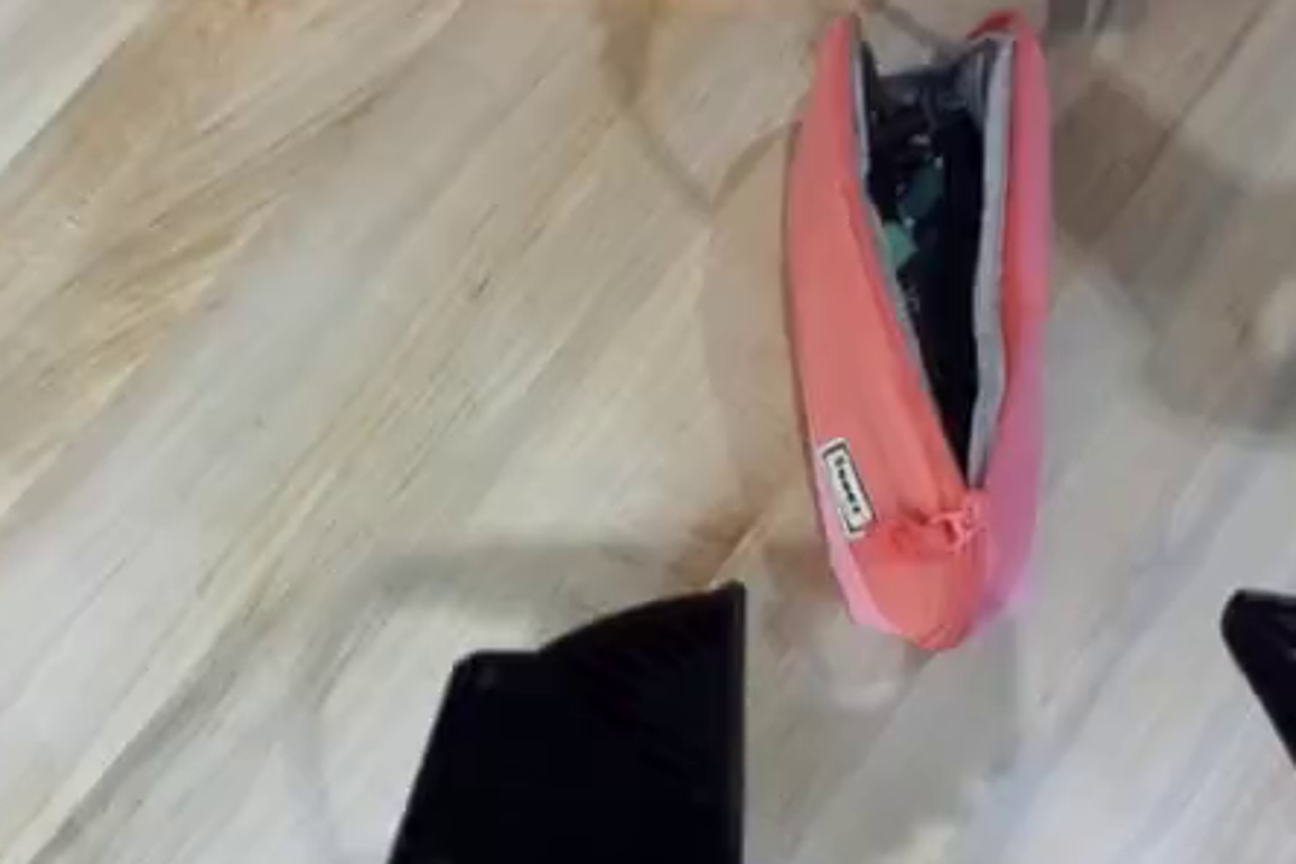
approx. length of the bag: 8.8 in
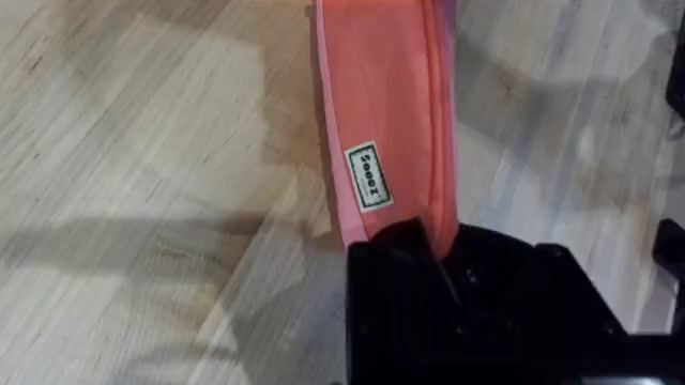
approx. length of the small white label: 1.3 in
